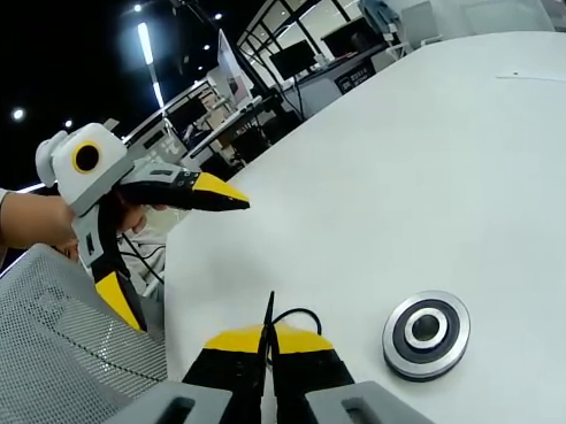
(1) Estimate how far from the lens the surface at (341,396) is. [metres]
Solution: The surface at (341,396) appears at a camera distance of 0.051 metres.
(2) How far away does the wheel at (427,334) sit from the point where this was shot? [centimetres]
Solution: Seen from the camera, the wheel at (427,334) lies at a depth of 8.2 centimetres.
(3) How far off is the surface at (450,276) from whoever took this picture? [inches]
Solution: The surface at (450,276) lies at roughly 4.4 inches from the camera.
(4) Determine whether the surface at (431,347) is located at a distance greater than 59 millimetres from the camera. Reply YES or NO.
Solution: YES.
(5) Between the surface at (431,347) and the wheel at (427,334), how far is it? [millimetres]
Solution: distance from the wheel at (427,334) to the surface at (431,347) is roughly 7 millimetres
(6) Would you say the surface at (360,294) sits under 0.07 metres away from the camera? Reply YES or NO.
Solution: NO.
